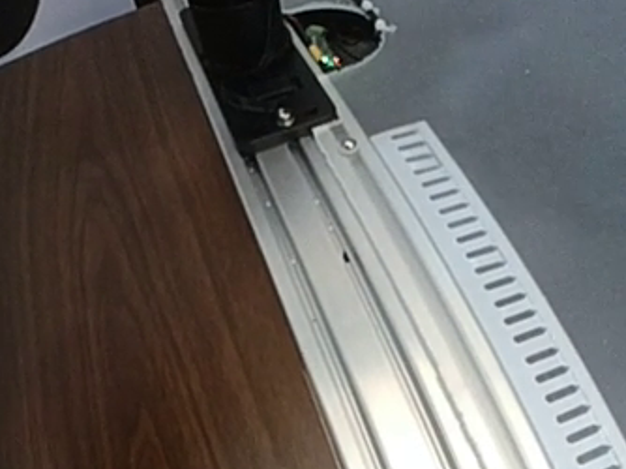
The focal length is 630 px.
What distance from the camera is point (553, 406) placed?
277mm

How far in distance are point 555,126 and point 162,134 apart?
10.47 inches

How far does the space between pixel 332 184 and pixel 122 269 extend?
0.135 meters

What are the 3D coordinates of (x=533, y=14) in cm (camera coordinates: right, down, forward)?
(17.8, -18.1, 47.4)

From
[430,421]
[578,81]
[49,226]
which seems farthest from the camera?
[578,81]

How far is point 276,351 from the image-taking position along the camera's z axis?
315 mm

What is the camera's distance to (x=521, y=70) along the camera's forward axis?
43.0 cm

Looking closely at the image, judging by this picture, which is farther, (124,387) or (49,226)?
(49,226)

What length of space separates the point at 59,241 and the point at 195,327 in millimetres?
122

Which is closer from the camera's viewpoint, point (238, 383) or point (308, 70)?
point (238, 383)

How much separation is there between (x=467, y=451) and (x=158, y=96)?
33.6cm

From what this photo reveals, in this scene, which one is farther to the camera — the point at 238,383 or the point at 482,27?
the point at 482,27

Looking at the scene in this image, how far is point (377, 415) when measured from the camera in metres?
0.286

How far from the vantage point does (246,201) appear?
381 millimetres

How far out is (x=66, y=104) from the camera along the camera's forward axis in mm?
477

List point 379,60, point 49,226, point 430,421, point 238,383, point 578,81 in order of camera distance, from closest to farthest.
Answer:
point 430,421
point 238,383
point 49,226
point 578,81
point 379,60

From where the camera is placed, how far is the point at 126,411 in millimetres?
301

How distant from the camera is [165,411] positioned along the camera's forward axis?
0.981 ft

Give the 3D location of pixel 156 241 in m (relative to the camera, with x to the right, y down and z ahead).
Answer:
(-0.093, 0.003, 0.370)

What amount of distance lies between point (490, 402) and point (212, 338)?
14.5cm

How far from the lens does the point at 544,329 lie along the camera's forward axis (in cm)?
30.3

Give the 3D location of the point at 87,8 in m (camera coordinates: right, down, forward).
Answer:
(-0.220, -0.235, 0.586)

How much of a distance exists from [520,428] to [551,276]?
0.088 metres
